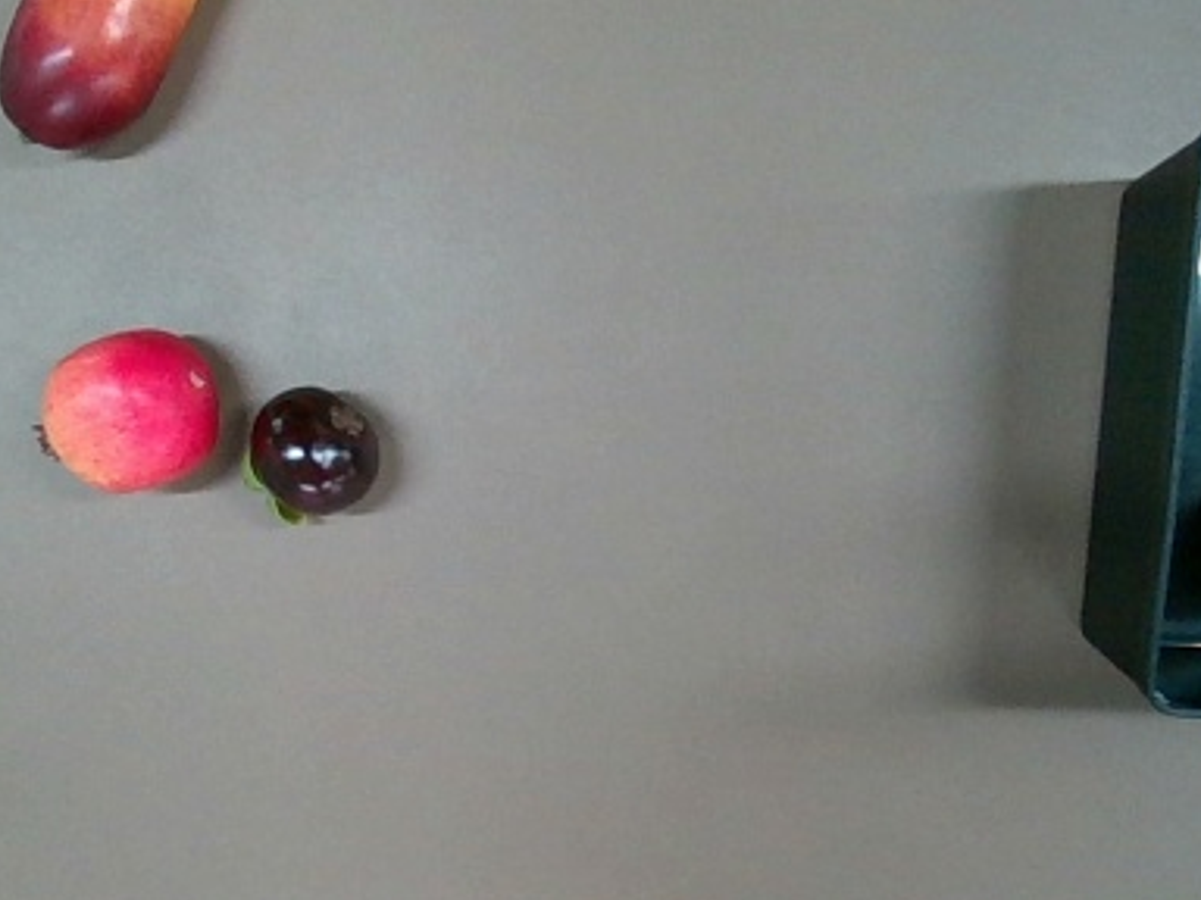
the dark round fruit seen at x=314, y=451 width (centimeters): 6
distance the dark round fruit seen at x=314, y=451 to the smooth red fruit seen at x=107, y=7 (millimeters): 210
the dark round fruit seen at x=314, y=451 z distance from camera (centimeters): 56
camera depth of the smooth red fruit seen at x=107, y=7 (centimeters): 52
